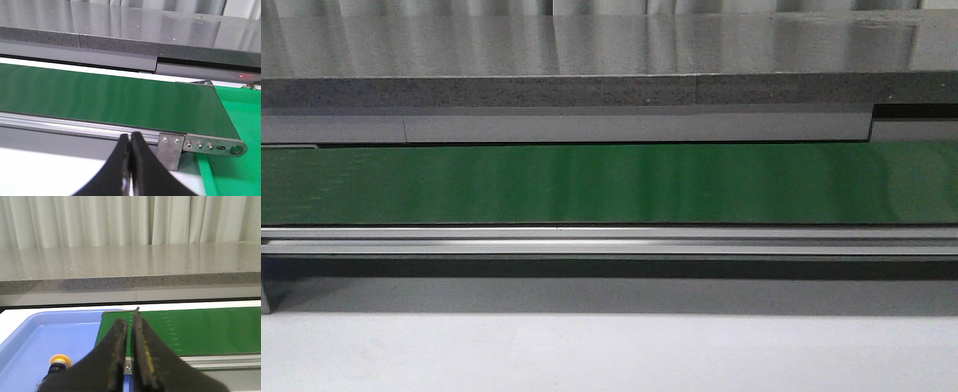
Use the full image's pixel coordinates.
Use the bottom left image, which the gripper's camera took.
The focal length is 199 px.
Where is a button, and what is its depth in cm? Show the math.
Location: (59, 362)
Edges: (50, 364), (71, 360)
Apparent span = √((71 - 50)² + (364 - 360)²) = 21 px
True span ≈ 3.7 cm
Distance from the camera = focal length × true span / apparent span = 199 × 3.7 / 21 = 35.1 cm
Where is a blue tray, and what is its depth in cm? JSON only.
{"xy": [49, 331], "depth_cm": 51.2}
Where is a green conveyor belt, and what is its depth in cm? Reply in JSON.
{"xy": [195, 331], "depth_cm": 36.4}
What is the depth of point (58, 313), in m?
0.54
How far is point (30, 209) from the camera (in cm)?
112.3
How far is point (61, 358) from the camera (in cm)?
36.6
